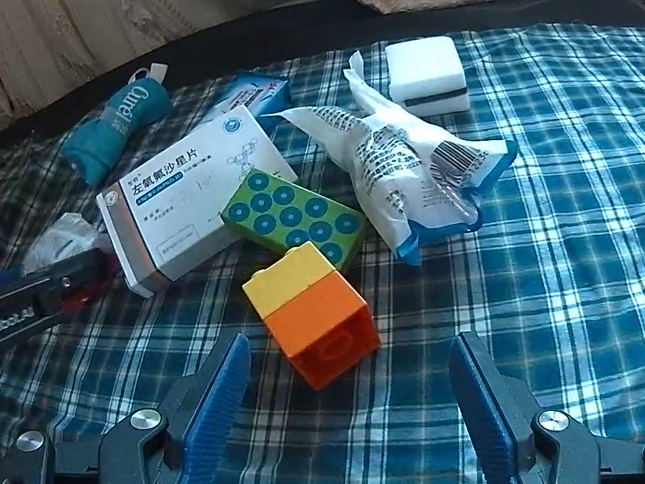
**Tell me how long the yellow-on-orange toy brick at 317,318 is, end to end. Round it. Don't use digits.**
Two inches.

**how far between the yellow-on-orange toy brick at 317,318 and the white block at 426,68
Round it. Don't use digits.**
Seven inches.

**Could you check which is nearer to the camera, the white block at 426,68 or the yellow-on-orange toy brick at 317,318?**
The yellow-on-orange toy brick.

